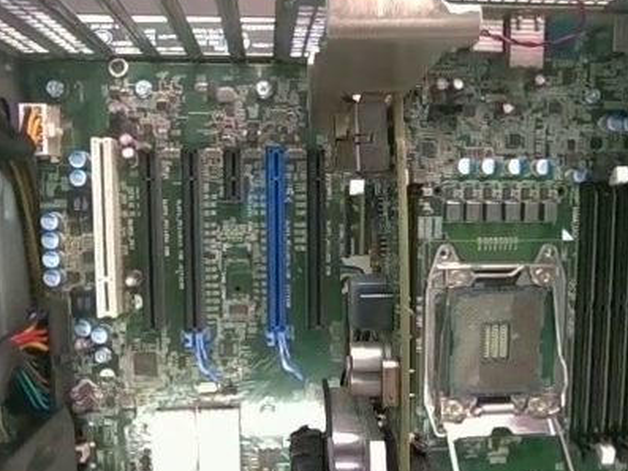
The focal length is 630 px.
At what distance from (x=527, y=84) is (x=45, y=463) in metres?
0.288

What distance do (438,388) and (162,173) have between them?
0.179 metres

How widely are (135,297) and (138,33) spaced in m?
0.126

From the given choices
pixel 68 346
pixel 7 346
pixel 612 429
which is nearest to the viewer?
pixel 7 346

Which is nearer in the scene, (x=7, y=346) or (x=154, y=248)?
(x=7, y=346)

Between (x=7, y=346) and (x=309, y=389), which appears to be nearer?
(x=7, y=346)

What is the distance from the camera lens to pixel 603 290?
32.4 centimetres

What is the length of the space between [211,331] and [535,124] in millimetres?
198

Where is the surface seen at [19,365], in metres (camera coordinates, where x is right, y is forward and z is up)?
(-0.125, 0.263, -0.055)

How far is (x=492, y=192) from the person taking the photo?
1.050 feet

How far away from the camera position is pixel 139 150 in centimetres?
30.4

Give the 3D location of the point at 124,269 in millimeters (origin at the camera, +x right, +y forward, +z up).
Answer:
(-94, 309, -17)

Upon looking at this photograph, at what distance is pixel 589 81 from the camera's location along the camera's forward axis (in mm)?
322

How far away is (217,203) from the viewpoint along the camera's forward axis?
31.2 centimetres

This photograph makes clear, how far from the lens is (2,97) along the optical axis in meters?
0.285

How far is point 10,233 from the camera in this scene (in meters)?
0.291

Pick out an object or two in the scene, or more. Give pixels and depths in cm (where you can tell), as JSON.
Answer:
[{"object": "gpu", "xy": [367, 335]}, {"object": "motherboard", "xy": [225, 269], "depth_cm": 31.4}, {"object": "CPU socket", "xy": [494, 335], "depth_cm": 32.4}, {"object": "silver end bracket", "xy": [391, 26]}]

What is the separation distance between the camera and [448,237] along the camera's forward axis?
0.321m
